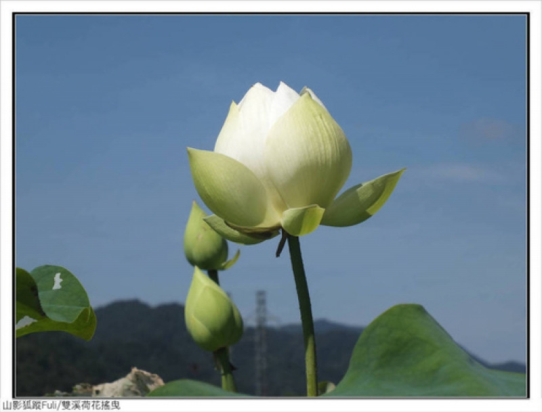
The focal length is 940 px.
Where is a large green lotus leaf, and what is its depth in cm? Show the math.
Location: (419, 361)
Opposite edges: (353, 350), (524, 380)
Span in the image = √((524 − 353)² + (380 − 350)²) = 174 px
Actual span ≈ 12.2 cm
Depth = focal length × actual span ÷ span in the image = 940 × 12.2 ÷ 174 = 65.9 cm
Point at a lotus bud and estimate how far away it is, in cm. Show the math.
Location: (281, 170)
Opposite edges: (190, 157), (395, 184)
Span in the image = √((395 − 190)² + (184 − 157)²) = 207 px
Actual span ≈ 15.9 cm
Depth = focal length × actual span ÷ span in the image = 940 × 15.9 ÷ 207 = 72.2 cm
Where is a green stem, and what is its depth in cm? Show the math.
Location: (304, 314)
Opposite edges: (295, 236), (315, 396)
Span in the image = √((315 − 295)² + (396 − 236)²) = 161 px
Actual span ≈ 11.6 cm
Depth = focal length × actual span ÷ span in the image = 940 × 11.6 ÷ 161 = 67.7 cm
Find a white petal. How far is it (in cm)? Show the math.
Location: (250, 136)
Opposite edges: (244, 95), (276, 209)
Span in the image = √((276 − 244)² + (209 − 95)²) = 118 px
Actual span ≈ 9.2 cm
Depth = focal length × actual span ÷ span in the image = 940 × 9.2 ÷ 118 = 73.3 cm
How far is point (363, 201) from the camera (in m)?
0.75
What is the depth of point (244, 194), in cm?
71.8
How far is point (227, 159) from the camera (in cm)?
71.4
